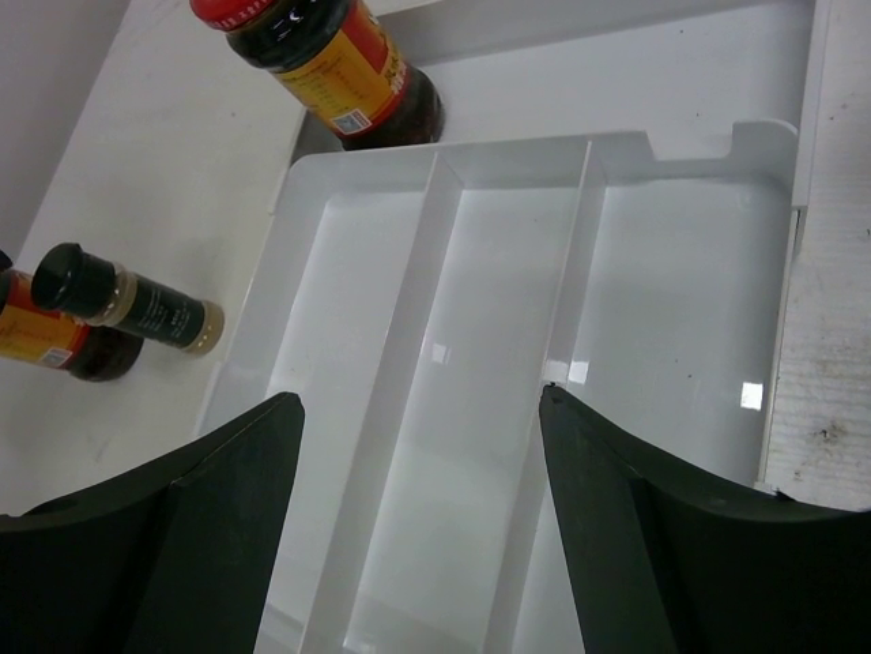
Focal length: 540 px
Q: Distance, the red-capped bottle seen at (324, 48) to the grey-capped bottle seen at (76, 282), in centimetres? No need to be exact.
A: 18
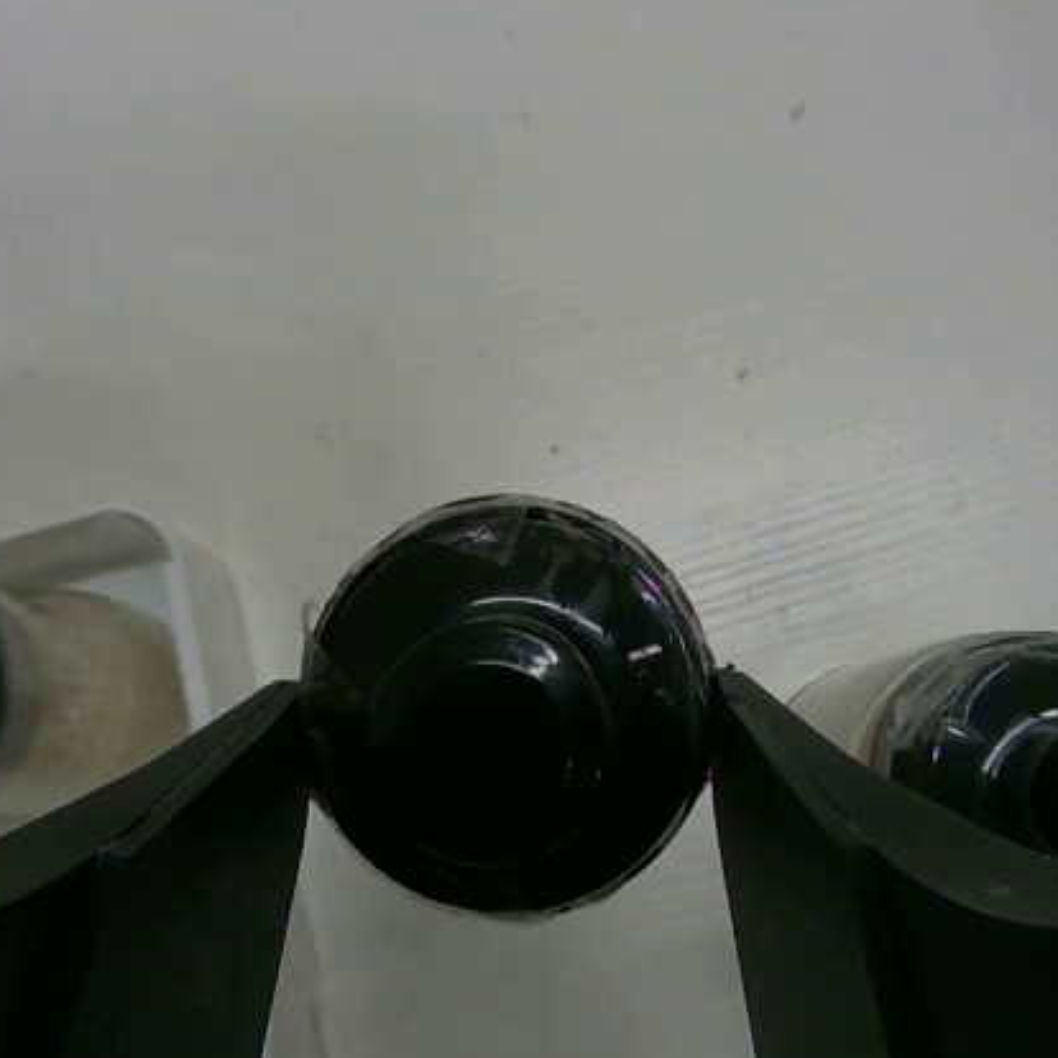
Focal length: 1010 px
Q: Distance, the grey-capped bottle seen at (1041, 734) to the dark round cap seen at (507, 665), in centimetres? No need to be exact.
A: 10
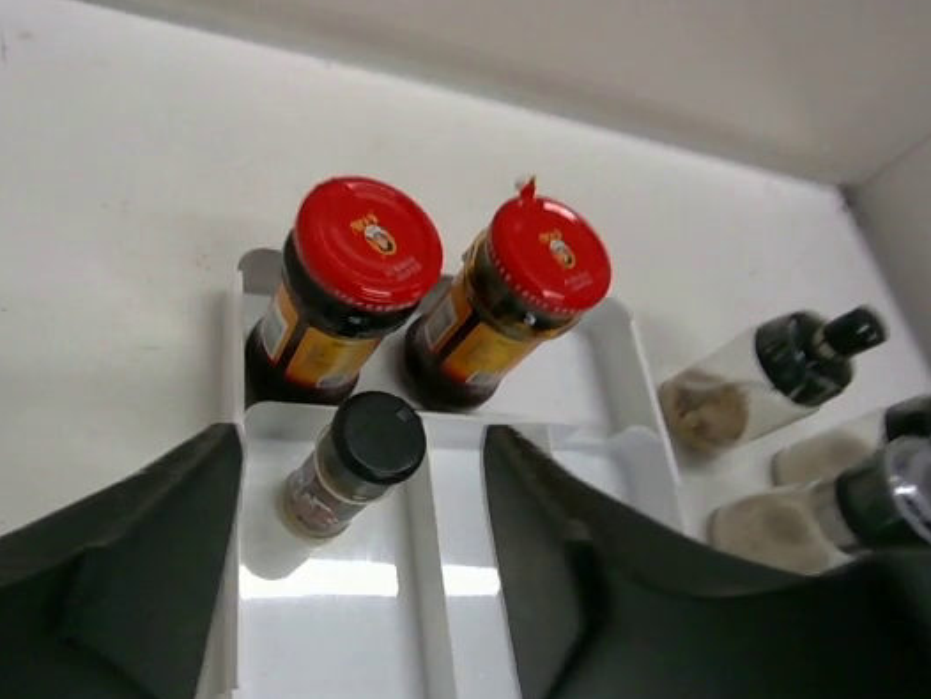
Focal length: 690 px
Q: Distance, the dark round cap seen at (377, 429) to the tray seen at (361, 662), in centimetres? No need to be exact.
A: 14
